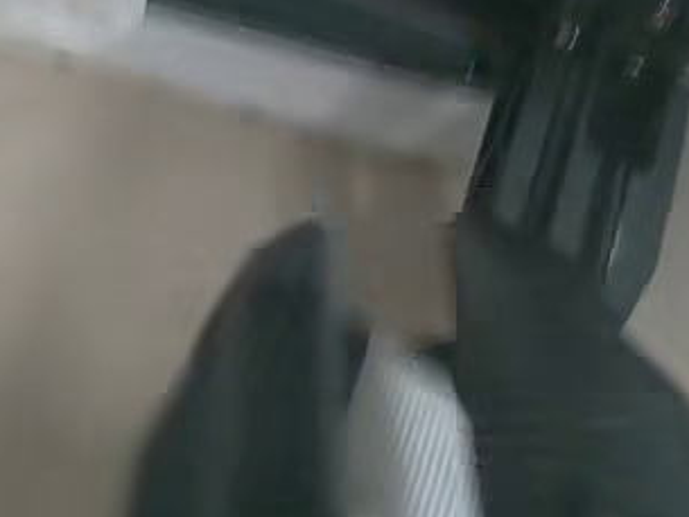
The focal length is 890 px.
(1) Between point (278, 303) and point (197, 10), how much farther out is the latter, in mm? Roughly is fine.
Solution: 119
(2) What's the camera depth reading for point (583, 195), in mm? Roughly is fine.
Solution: 162
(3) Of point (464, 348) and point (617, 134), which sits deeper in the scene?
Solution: point (617, 134)
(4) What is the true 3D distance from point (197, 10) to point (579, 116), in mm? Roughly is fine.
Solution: 89
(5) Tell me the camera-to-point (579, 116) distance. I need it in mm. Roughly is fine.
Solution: 164
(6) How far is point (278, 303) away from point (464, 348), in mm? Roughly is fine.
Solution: 16
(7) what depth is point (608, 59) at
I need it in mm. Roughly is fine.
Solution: 163
